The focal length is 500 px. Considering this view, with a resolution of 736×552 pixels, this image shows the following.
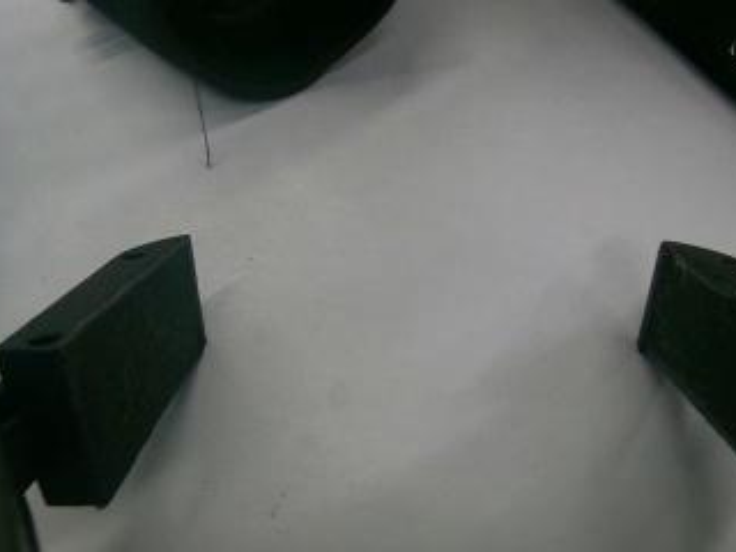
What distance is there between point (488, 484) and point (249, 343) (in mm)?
52

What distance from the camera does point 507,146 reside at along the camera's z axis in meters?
0.124

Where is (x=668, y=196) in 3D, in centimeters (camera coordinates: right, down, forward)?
(7.2, -1.9, 11.6)

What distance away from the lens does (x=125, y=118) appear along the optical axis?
12.8 centimetres

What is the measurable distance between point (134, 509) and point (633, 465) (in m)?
0.089

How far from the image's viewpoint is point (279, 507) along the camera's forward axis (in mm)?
87

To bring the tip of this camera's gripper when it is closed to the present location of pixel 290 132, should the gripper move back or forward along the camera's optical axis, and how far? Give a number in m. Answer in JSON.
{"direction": "forward", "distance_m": 0.018}

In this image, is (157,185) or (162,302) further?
(157,185)

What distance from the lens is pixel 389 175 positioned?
0.119 m

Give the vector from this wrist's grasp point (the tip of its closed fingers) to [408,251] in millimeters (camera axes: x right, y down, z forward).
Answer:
(-1, -1, 3)

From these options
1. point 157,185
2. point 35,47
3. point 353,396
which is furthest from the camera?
point 35,47

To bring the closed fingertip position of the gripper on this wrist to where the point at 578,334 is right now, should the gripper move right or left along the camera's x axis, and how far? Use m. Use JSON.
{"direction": "right", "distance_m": 0.034}

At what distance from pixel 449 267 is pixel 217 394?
5.4cm

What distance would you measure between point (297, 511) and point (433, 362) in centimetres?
3.7

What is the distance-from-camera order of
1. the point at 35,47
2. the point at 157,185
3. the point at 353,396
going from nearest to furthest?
the point at 353,396
the point at 157,185
the point at 35,47

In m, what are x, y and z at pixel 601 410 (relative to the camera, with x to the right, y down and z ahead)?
(0.045, 0.026, 0.094)

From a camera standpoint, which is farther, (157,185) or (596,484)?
(157,185)

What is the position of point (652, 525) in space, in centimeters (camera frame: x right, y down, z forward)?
(5.0, 4.4, 8.4)

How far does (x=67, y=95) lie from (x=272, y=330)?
0.087 metres

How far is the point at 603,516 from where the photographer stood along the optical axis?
85 millimetres

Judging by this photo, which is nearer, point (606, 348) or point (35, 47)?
point (606, 348)

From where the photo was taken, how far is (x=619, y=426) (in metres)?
0.092

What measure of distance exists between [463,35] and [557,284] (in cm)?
8.0

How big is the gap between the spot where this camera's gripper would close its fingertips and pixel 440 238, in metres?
0.009

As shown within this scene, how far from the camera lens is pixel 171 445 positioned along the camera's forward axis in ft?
0.302

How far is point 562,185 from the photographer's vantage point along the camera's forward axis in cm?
11.8

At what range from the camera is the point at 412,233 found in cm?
11.2
